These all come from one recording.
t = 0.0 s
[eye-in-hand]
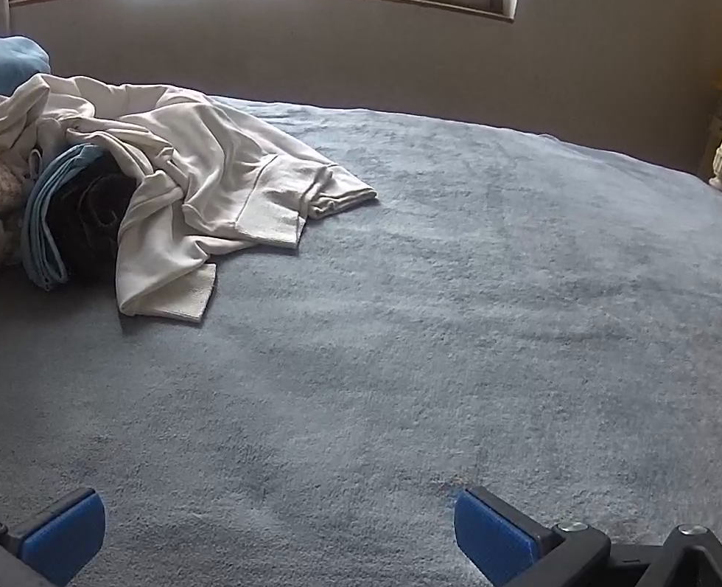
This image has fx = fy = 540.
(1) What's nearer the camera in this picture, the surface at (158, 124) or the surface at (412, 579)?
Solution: the surface at (412, 579)
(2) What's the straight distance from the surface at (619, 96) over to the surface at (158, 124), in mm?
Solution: 1422 mm
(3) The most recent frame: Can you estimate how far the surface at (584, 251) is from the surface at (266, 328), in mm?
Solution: 378 mm
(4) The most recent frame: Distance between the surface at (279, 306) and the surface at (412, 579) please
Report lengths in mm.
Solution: 236 mm
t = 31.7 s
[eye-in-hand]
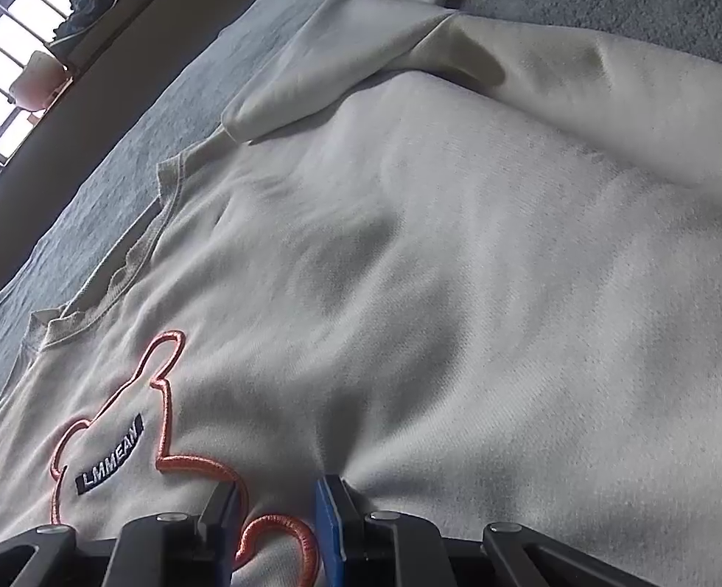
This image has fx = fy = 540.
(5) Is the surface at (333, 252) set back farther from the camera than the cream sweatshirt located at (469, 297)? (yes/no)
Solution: yes
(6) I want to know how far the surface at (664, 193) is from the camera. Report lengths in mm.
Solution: 112 mm
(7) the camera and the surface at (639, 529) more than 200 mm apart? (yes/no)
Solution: no
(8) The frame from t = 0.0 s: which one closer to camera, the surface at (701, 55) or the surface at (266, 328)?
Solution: the surface at (266, 328)
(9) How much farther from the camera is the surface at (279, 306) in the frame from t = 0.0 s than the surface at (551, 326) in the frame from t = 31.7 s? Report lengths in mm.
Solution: 305 mm
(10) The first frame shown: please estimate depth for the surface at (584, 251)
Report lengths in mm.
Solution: 584 mm
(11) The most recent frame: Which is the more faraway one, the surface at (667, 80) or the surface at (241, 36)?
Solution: the surface at (241, 36)
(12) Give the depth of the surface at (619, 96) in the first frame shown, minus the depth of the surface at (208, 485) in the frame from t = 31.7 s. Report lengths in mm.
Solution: 1318 mm
